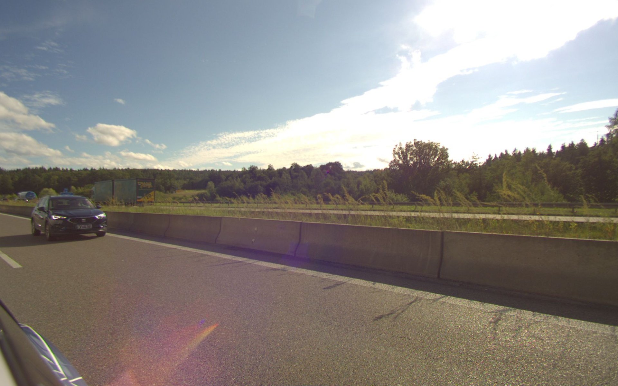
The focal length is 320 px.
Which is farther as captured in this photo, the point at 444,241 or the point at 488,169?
the point at 488,169

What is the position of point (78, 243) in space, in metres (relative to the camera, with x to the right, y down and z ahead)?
(-7.78, 1.71, 11.04)

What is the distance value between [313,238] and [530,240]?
440cm

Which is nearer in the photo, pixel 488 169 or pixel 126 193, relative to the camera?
pixel 126 193

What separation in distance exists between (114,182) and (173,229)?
4254 centimetres

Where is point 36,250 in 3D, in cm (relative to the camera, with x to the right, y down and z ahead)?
(-788, 169, 947)

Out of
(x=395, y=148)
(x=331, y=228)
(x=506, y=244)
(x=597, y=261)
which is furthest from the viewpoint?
(x=395, y=148)

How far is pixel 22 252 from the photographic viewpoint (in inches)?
365

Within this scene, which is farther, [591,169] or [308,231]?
[591,169]

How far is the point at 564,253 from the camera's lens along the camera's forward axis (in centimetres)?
475

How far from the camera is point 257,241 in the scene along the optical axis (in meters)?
9.09

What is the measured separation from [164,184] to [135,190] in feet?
12.5

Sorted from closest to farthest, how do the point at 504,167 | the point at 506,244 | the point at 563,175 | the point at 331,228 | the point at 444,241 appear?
the point at 506,244 < the point at 444,241 < the point at 331,228 < the point at 563,175 < the point at 504,167

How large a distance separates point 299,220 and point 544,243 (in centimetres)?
563

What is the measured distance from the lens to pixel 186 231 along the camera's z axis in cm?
1167

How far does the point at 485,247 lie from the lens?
5.45 meters

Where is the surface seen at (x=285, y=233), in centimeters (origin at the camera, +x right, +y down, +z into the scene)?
(-49, 106, 850)

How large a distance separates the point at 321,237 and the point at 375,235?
1447 mm

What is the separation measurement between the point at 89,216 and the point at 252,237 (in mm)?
8009

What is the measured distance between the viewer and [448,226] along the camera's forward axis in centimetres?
638

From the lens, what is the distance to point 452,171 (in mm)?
68707

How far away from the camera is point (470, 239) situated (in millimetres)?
5582

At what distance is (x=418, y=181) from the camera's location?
63.8 meters
